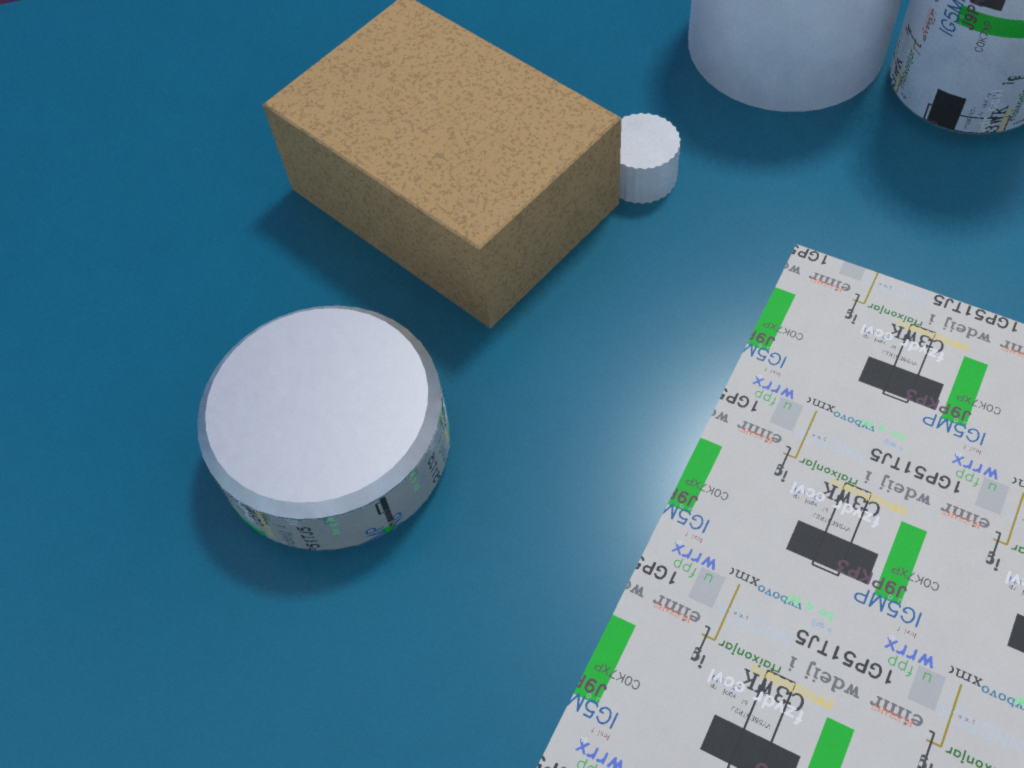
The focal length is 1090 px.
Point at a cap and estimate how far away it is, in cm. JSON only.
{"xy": [647, 158], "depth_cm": 44.0}
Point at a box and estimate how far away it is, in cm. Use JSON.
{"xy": [449, 155], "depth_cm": 40.8}
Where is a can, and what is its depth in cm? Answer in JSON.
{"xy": [325, 427], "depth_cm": 36.9}
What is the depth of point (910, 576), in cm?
36.5
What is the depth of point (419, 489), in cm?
37.6
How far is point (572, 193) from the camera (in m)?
0.416
